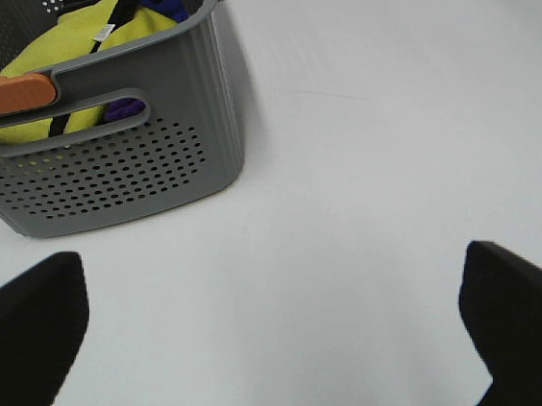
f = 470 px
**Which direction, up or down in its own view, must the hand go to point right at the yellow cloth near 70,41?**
Up

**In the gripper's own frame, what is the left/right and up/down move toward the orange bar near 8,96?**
Left: 15.6 cm / up: 0.3 cm

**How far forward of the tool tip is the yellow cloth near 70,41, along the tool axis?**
37.3 cm

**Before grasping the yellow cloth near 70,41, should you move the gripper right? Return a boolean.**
False

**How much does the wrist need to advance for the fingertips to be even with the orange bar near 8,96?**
18.4 cm

